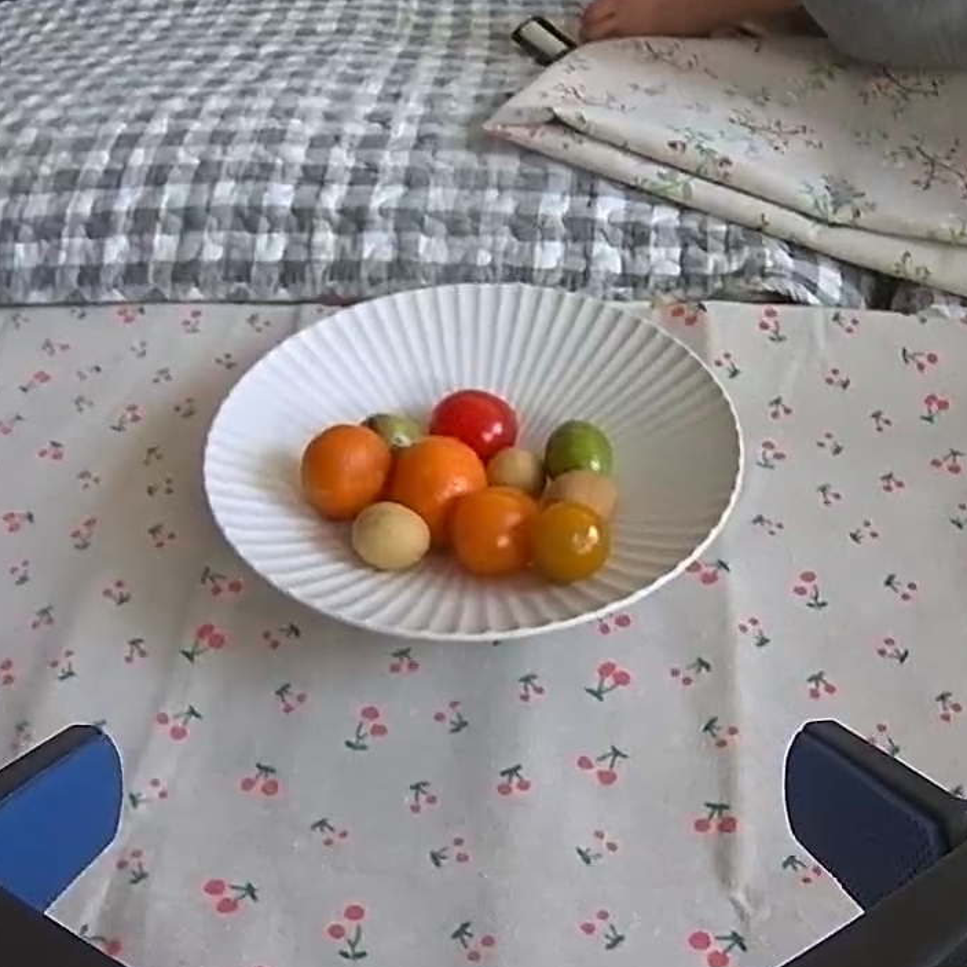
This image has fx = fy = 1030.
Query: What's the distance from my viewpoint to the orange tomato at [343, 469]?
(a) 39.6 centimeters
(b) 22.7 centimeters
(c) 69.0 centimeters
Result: (a) 39.6 centimeters
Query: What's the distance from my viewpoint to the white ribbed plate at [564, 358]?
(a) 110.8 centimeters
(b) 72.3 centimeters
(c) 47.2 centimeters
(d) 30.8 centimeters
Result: (c) 47.2 centimeters
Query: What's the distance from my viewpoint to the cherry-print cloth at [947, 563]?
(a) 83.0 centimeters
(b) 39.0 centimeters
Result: (b) 39.0 centimeters
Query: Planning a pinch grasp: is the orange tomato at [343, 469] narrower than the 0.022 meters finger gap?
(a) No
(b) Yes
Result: (a) No
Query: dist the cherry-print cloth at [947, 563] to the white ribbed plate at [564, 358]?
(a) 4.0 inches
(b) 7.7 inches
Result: (b) 7.7 inches
